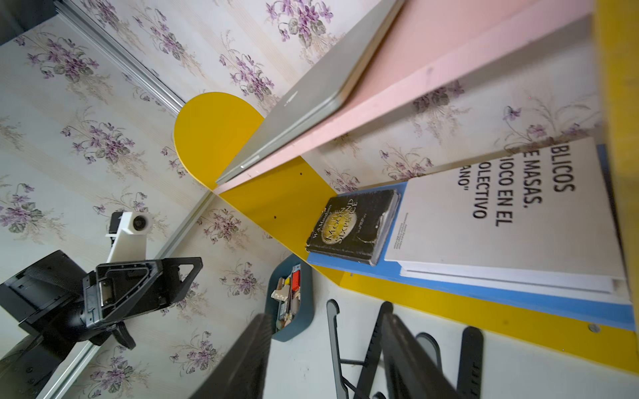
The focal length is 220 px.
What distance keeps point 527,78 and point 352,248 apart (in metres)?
0.35

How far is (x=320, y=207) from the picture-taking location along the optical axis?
23.94 inches

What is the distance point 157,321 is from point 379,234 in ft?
2.31

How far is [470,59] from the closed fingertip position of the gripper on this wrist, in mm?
124

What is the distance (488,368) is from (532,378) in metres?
0.05

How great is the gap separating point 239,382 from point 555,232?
0.29 meters

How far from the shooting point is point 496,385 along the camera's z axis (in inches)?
12.33

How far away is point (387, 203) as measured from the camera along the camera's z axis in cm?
43.8

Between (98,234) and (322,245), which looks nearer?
(322,245)

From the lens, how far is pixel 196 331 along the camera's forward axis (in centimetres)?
71.9

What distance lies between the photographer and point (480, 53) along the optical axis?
94 mm

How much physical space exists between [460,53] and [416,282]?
303 mm

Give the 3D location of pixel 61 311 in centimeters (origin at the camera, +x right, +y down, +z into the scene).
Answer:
(-35.1, 14.2, 30.1)

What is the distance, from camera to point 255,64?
1.637 ft

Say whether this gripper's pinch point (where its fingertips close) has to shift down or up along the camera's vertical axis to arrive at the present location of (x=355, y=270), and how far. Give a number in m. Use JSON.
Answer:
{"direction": "down", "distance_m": 0.077}

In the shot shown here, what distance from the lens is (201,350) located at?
0.72m

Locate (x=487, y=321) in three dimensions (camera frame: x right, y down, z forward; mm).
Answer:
(263, 183, 355)

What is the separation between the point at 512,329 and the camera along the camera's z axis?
1.084ft

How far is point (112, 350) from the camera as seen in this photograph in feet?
1.98

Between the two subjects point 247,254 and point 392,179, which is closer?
point 392,179

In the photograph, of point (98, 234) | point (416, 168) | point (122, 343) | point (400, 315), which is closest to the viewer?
point (122, 343)

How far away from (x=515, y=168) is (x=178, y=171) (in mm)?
841

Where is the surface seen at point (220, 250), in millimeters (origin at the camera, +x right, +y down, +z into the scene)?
(-355, 172, 783)

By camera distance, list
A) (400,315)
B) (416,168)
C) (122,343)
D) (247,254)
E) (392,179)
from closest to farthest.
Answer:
(122,343), (400,315), (416,168), (392,179), (247,254)

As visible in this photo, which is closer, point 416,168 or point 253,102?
point 416,168

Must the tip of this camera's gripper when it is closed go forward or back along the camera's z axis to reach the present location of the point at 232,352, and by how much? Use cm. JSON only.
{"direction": "back", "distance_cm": 2.1}

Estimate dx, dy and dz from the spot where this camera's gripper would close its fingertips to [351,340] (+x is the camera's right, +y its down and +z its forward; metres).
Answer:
(0.068, 0.250, 0.412)
